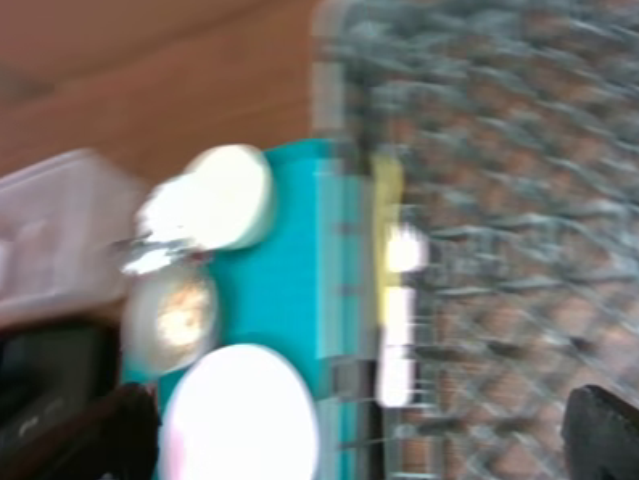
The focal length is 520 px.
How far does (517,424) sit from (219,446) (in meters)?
0.302

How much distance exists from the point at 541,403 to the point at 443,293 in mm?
113

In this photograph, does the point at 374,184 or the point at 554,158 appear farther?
the point at 374,184

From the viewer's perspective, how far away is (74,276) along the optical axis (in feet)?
2.034

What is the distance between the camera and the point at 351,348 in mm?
412

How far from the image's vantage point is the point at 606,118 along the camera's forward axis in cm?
39.6

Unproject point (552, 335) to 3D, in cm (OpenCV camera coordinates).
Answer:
(17.7, 7.3, 38.6)

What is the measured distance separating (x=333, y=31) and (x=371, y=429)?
0.347 m

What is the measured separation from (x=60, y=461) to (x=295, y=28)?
2.138 ft

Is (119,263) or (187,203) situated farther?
(119,263)

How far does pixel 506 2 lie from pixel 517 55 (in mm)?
51

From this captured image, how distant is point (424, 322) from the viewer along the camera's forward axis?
44.0 centimetres

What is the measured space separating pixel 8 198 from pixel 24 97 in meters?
0.336

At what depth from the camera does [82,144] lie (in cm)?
85.9

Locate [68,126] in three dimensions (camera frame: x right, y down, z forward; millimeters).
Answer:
(-420, -192, 902)

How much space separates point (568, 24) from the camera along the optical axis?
16.82 inches

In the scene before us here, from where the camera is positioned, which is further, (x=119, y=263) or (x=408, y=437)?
(x=119, y=263)

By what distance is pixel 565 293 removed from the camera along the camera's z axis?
386mm

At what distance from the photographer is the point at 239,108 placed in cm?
67.1

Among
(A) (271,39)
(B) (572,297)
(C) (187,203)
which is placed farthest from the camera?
(A) (271,39)

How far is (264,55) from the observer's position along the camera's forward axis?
2.198 feet

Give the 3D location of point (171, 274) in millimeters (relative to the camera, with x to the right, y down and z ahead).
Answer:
(-165, 38, 605)

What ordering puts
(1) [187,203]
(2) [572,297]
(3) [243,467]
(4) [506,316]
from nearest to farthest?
(2) [572,297]
(4) [506,316]
(3) [243,467]
(1) [187,203]
